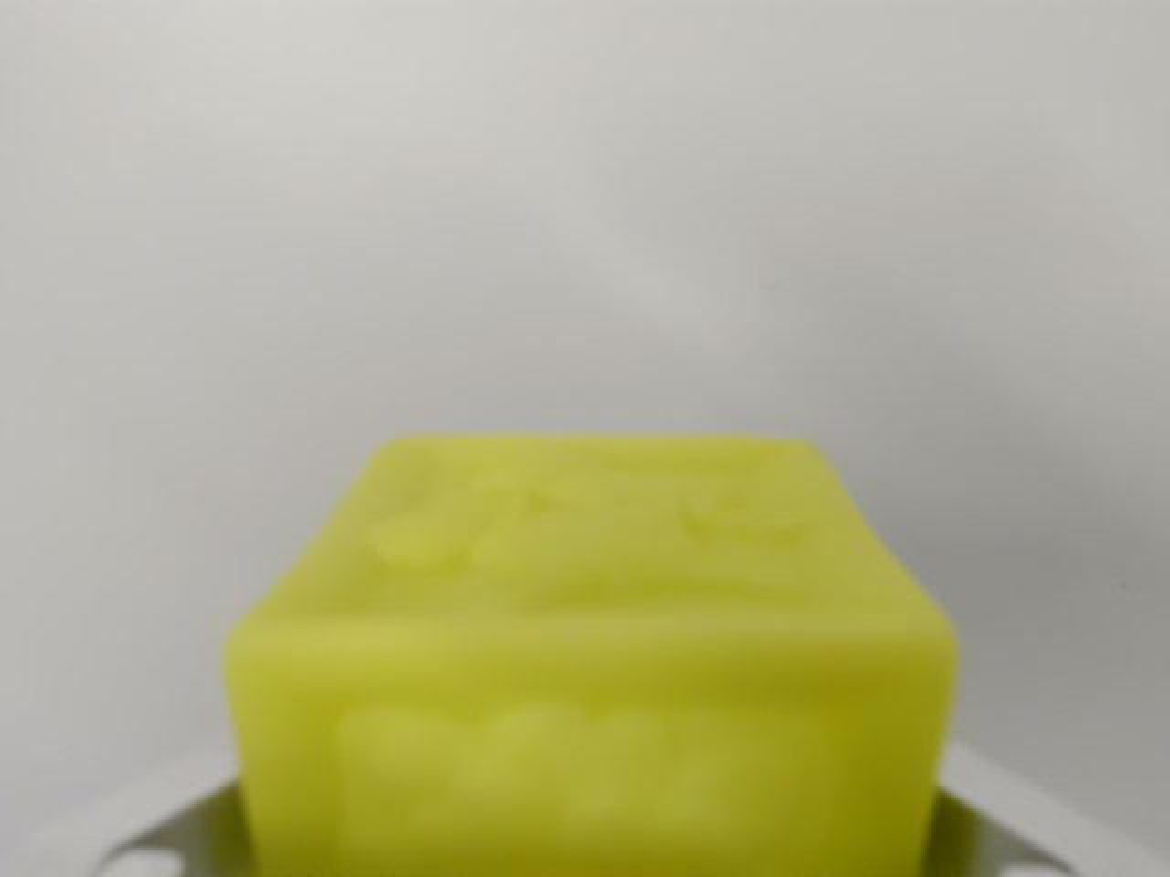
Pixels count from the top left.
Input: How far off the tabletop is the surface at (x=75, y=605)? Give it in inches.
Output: 0.0 inches
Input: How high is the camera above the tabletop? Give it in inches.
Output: 10.4 inches
